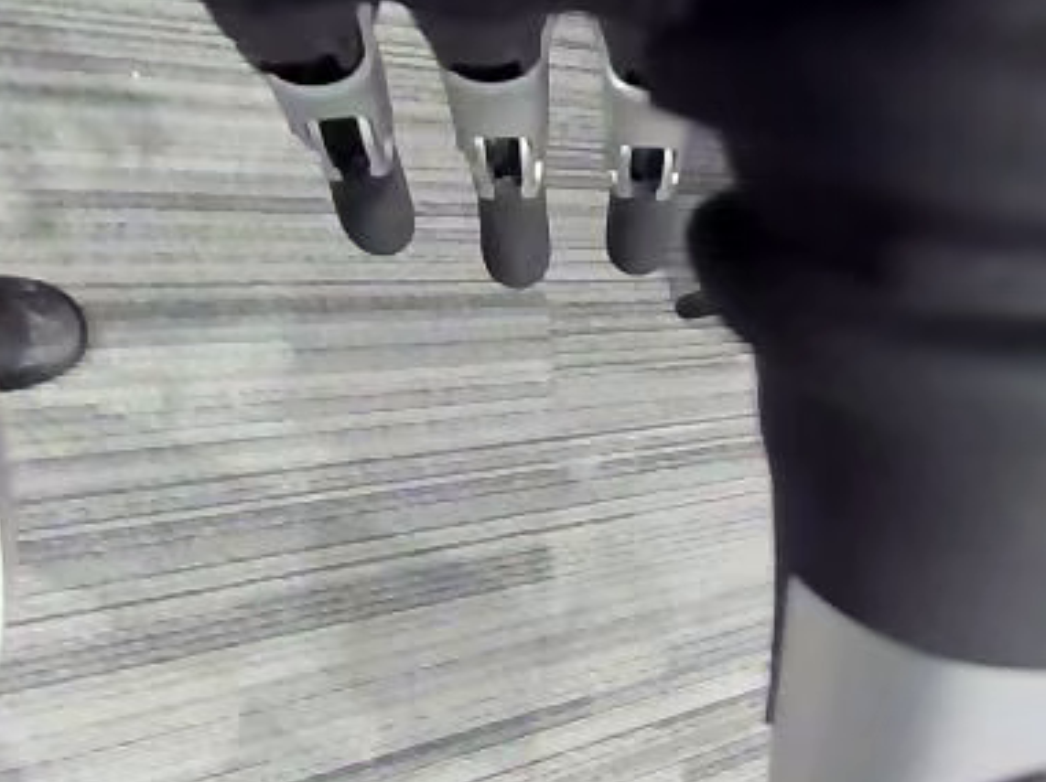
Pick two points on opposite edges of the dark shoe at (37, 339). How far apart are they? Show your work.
Actual span ≈ 6.1 cm
Edges: (22, 278), (47, 379)
Span in pixels = sqrt((47 - 22)^2 + (379 - 278)^2) = 104 px
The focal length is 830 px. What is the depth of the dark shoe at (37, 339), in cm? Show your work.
Distance from the camera = focal length * actual span / span in pixels = 830 * 6.1 / 104 = 48.7 cm
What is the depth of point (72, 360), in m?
0.503
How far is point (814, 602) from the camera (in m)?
0.064
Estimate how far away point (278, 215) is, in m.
0.574
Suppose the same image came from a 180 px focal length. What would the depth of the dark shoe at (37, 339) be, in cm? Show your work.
Distance from the camera = focal length * actual span / span in pixels = 180 * 6.1 / 104 = 10.6 cm
